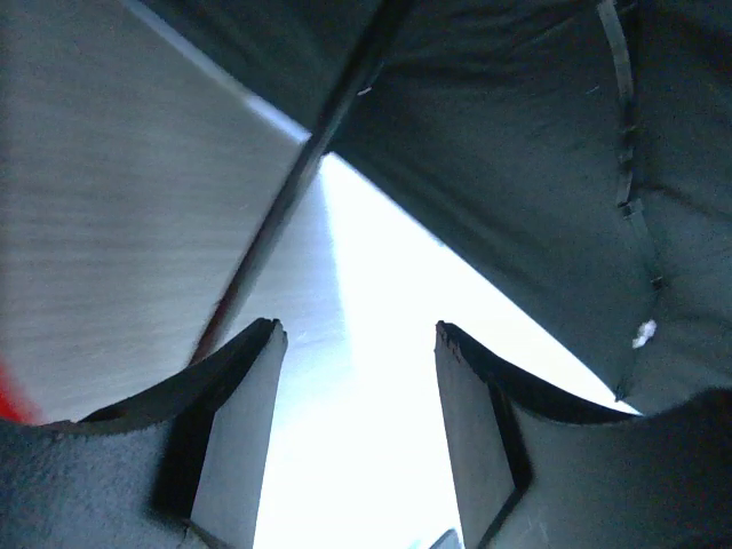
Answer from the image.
Guess how far the spot at pixel (373, 102) is from the lens. Use a full sentence.
=> The distance between the camera and the spot at pixel (373, 102) comes out to 0.498 m.
Using depth, how far is the spot at pixel (373, 102) from the spot at pixel (534, 406)? Use a full sentence.
=> The distance separating the spot at pixel (373, 102) and the spot at pixel (534, 406) is roughly 0.473 m.
How far does the spot at pixel (287, 353) sit from the spot at pixel (463, 378)? Use a full sentence.
=> A string stretched from the spot at pixel (463, 378) to the spot at pixel (287, 353) would measure 0.386 m.
Q: distance between the spot at pixel (126, 126) and the spot at pixel (411, 174)? Use a full sentence.
=> The distance separating the spot at pixel (126, 126) and the spot at pixel (411, 174) is roughly 0.294 m.
